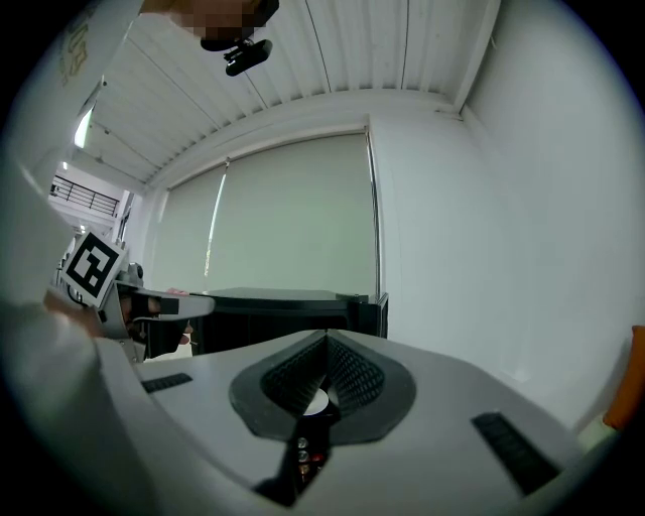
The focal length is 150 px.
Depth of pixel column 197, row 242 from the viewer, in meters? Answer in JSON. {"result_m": 1.48}
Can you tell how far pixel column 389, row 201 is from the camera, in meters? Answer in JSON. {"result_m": 0.91}
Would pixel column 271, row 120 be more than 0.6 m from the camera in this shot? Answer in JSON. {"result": true}
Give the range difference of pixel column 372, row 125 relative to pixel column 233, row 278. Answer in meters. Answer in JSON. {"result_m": -0.28}
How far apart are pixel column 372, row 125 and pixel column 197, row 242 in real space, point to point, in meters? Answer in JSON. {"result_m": 2.16}
